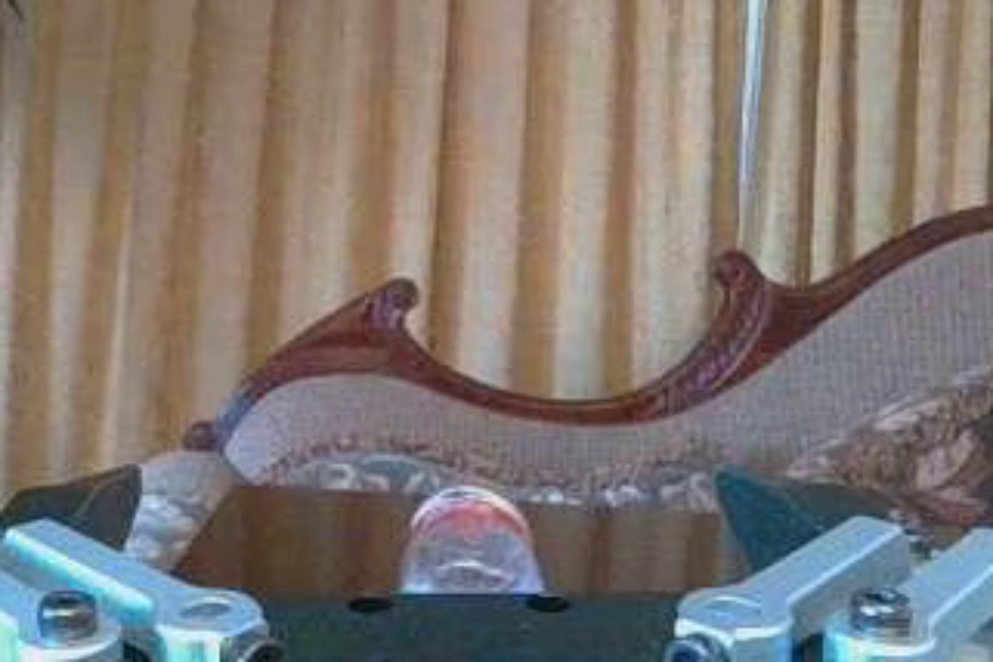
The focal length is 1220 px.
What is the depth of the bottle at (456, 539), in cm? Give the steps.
Real size ≈ 5.7 cm
Opposite edges: (409, 539), (530, 539)
Size in pixels = 530 − 409 = 121 px
Depth = focal length × real size / size in pixels = 1220 × 5.7 / 121 = 57.5 cm
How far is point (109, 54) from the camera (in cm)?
258.3
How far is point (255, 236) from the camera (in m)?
2.58
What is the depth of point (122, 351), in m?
2.59
